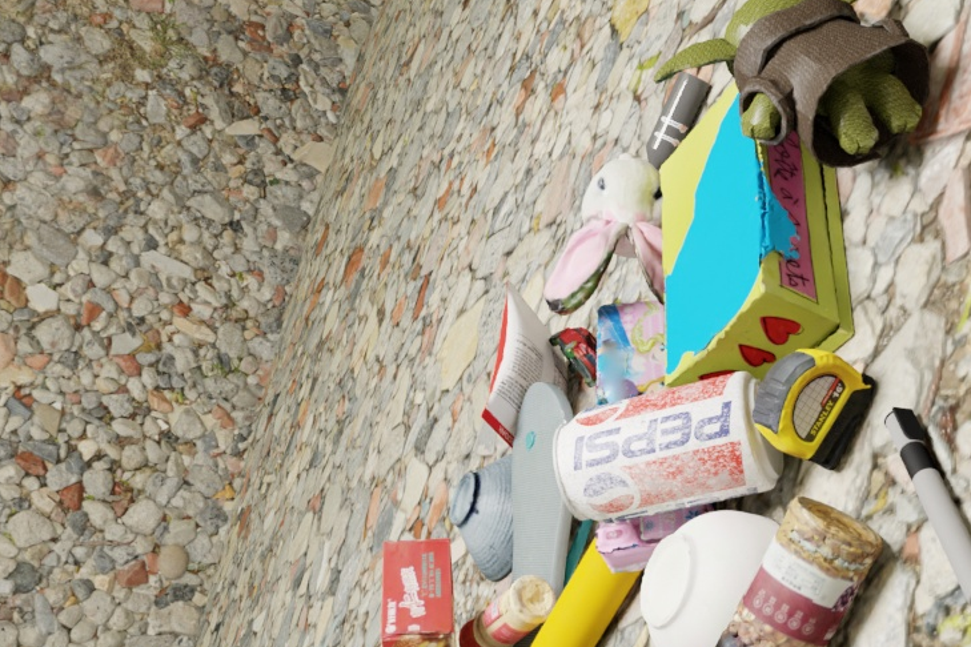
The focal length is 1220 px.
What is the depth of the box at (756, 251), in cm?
85.7
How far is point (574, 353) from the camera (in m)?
1.100
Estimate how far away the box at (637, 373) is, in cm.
89.8
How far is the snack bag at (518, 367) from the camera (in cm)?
112.5
